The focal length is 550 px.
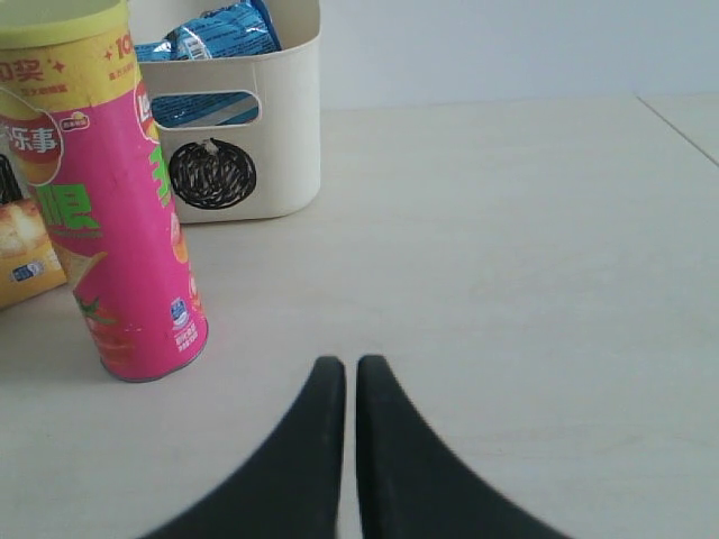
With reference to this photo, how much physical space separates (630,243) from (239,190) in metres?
0.308

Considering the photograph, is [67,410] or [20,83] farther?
[67,410]

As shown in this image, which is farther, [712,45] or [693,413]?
[712,45]

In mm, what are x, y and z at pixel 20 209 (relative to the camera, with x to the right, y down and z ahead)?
(-229, -25, 380)

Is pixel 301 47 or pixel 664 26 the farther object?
pixel 664 26

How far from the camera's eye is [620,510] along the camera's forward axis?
26.3 cm

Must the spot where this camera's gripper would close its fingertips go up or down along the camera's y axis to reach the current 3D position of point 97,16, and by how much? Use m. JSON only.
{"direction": "up", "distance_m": 0.124}

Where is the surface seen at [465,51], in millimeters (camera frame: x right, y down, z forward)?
(120, -217, 620)

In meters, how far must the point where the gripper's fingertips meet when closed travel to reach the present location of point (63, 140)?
0.193

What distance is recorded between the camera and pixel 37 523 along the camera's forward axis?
0.881 ft

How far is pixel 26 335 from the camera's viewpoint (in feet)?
1.223

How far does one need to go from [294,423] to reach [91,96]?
20.0 centimetres

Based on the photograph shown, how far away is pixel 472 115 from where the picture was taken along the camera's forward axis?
62.9 cm

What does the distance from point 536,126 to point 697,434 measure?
0.381 m

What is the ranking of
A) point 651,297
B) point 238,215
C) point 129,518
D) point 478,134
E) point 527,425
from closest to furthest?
point 129,518
point 527,425
point 651,297
point 238,215
point 478,134

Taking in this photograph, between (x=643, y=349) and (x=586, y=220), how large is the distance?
0.140 m

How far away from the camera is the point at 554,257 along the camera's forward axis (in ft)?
1.365

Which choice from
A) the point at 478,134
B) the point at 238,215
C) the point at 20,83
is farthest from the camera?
the point at 478,134

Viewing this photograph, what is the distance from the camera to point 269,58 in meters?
0.381

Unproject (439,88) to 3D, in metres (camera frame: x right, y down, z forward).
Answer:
(0.095, -0.183, 0.645)

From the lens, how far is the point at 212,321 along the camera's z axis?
1.232 feet

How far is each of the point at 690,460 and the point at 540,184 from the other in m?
0.274

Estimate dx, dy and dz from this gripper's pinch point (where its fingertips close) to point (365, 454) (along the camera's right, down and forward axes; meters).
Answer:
(0.002, 0.001, -0.031)

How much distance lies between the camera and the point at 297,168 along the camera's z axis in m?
0.453

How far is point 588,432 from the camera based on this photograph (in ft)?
0.972

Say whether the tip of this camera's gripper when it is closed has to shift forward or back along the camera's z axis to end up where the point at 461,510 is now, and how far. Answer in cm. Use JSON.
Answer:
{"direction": "back", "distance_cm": 5.6}

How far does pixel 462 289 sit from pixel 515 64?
1.151ft
